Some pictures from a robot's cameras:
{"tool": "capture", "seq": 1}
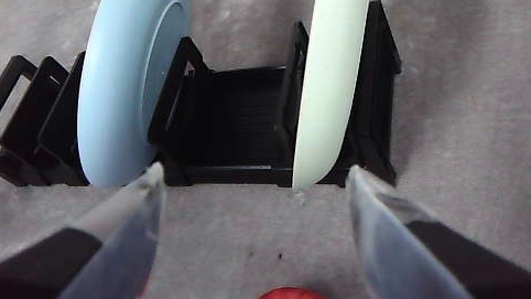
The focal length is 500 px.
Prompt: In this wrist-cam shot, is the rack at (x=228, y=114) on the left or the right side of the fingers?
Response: left

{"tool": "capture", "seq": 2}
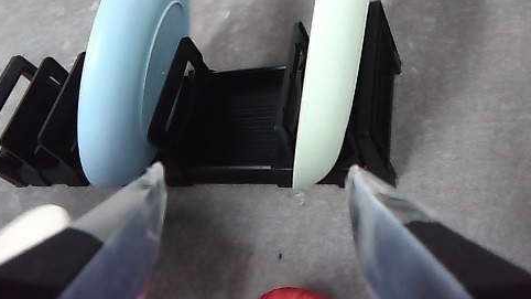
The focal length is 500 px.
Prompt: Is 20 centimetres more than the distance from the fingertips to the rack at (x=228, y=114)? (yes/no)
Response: no

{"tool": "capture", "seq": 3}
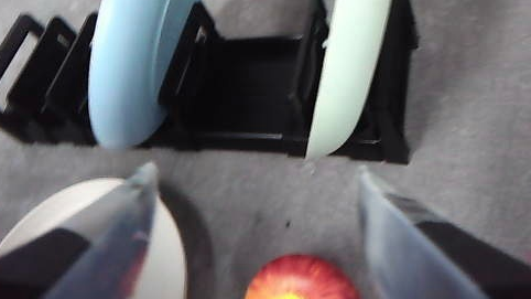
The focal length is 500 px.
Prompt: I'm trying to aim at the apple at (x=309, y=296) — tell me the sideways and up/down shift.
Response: right by 3.0 centimetres, then down by 13.7 centimetres

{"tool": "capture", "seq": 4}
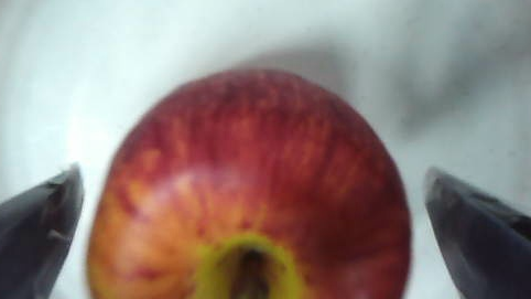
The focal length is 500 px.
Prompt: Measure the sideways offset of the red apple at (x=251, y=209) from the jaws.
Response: left by 0.1 centimetres

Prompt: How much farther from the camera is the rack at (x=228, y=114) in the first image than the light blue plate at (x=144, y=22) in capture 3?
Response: 15.4 centimetres

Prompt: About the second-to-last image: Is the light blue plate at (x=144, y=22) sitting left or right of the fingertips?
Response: left

